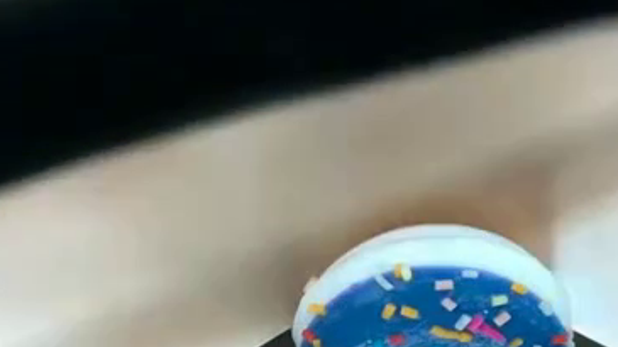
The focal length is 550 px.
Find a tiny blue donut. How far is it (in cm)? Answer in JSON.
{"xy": [432, 334], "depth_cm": 8.6}
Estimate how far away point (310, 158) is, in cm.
9.0
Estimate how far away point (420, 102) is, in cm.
8.5
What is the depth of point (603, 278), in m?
0.103
